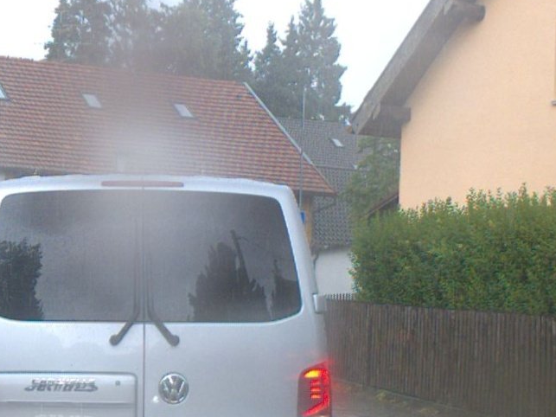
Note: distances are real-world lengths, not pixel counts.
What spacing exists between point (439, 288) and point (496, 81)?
6480 mm

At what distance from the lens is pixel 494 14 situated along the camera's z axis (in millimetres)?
21952

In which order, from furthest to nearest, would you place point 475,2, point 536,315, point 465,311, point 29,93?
point 29,93 > point 475,2 > point 465,311 > point 536,315

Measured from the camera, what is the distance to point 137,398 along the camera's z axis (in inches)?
243

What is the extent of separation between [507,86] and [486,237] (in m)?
7.14

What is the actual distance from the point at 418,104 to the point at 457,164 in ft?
4.83

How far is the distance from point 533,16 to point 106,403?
52.9 ft

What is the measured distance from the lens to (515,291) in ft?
46.6

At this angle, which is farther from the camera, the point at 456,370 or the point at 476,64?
the point at 476,64

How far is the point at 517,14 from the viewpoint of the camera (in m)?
21.5

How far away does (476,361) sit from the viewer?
576 inches

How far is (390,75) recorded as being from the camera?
23.0 m

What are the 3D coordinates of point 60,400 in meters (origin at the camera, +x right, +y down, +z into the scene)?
(-0.97, 0.81, 6.13)

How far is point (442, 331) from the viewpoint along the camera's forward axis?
15600 mm

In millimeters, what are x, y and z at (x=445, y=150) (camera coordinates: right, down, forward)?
(2653, -871, 22799)

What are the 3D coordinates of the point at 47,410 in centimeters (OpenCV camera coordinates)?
(-102, 86, 613)

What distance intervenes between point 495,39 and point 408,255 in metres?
5.99

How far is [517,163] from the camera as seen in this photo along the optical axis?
2135 cm

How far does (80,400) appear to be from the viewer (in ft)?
20.1

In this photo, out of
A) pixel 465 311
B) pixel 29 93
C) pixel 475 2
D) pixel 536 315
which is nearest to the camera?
pixel 536 315

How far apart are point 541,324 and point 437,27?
32.0 feet

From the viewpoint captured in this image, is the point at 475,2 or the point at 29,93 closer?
the point at 475,2
